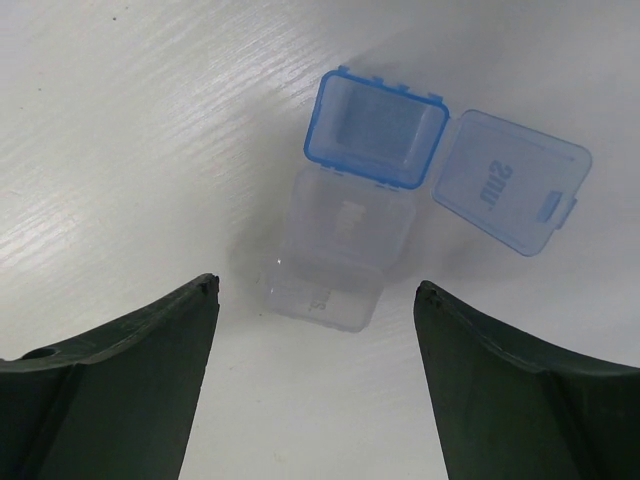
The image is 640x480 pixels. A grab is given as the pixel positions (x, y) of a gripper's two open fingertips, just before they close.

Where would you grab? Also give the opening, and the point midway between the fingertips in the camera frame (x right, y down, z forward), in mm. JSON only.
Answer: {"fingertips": [[424, 259], [526, 34]], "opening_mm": 68, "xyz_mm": [43, -23, 114]}

